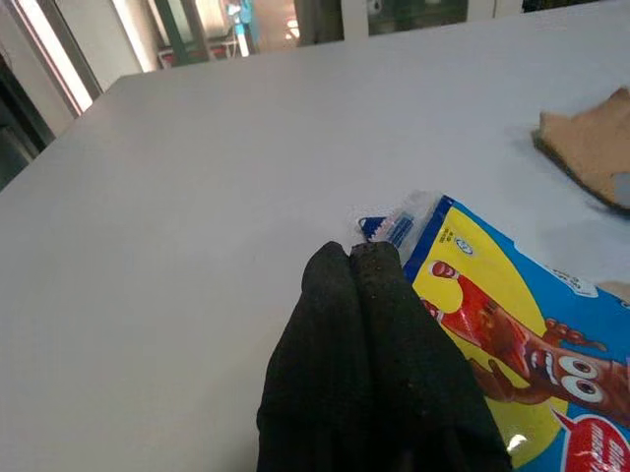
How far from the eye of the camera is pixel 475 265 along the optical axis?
0.414 ft

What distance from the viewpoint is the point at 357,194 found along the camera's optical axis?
296 mm

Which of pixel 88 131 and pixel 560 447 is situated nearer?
pixel 560 447

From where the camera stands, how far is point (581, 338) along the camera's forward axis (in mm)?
122

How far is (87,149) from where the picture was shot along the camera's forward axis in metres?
0.44

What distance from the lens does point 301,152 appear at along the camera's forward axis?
13.96 inches

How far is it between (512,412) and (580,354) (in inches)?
1.33

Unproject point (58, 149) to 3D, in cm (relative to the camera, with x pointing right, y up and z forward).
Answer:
(-28.9, 9.7, 45.0)

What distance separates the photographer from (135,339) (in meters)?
0.23

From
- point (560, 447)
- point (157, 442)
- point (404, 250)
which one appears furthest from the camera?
point (157, 442)

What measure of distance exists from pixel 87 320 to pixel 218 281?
0.09 metres

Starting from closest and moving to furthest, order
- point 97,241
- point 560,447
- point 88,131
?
point 560,447
point 97,241
point 88,131

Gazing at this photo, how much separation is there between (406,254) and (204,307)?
156mm

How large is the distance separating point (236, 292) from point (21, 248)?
0.667 feet

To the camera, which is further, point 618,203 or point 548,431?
point 618,203

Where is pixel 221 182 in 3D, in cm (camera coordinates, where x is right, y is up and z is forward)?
(-7.9, 4.5, 34.2)

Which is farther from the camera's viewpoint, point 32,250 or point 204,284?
point 32,250

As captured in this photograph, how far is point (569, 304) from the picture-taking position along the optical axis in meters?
0.13

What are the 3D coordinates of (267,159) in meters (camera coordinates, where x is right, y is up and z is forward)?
(-0.042, 0.068, 0.356)

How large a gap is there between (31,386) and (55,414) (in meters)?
0.03

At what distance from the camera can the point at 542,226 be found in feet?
0.79

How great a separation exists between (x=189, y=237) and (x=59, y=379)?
118mm

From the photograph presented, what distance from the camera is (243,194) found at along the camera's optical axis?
32.4cm
